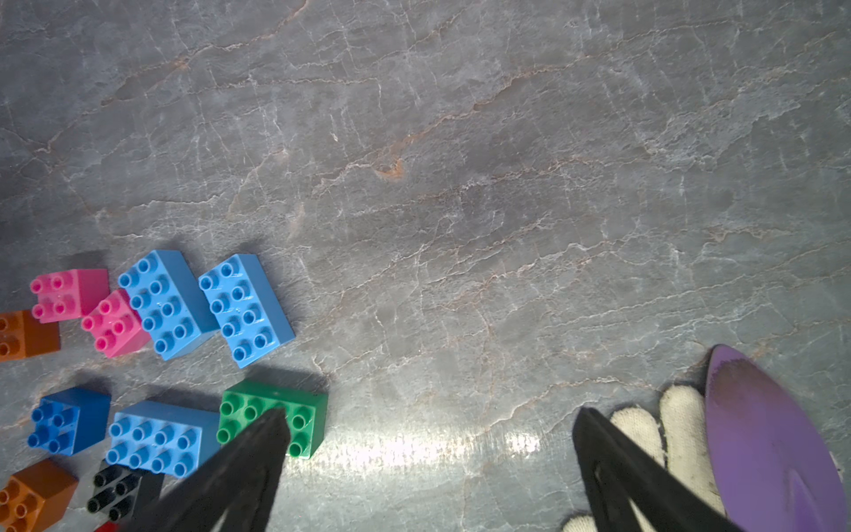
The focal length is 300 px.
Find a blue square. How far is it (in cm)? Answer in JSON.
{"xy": [235, 285], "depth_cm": 19.7}
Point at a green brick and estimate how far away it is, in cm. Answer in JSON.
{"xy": [249, 397], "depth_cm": 19.4}
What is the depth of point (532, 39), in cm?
20.2
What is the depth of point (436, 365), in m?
0.20
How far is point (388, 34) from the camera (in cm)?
20.9
